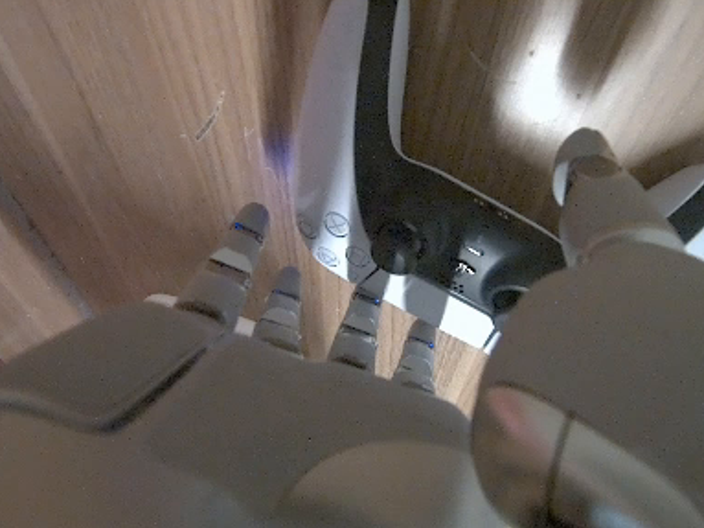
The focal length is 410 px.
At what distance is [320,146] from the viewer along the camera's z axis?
0.15m

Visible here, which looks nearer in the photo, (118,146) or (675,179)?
(675,179)

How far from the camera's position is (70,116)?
25.5 cm

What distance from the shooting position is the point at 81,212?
31.9 centimetres

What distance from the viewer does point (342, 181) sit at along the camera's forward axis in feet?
0.48

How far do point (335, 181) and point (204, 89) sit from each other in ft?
0.32

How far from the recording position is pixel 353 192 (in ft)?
0.48

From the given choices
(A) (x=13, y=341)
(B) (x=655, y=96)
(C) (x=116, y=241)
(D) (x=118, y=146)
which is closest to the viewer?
(B) (x=655, y=96)

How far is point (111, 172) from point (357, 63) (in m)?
0.21

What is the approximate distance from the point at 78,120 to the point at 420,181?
0.21m

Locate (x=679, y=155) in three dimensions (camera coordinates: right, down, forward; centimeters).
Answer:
(12.1, -3.7, 13.5)

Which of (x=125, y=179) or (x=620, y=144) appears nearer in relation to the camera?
(x=620, y=144)

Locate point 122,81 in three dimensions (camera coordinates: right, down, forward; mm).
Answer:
(-112, -84, 222)

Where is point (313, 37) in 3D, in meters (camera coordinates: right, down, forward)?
(-0.014, -0.083, 0.166)

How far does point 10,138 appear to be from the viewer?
29.2 centimetres

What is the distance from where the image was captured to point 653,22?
0.379ft

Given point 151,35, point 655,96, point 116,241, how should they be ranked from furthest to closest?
point 116,241 > point 151,35 > point 655,96

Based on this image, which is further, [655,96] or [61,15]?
[61,15]

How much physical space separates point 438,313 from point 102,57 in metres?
0.20

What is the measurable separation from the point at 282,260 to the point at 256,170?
0.06 meters

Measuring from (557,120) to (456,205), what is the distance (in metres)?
0.05

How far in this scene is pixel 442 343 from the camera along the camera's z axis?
261 mm

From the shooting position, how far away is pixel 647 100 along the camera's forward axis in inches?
5.07
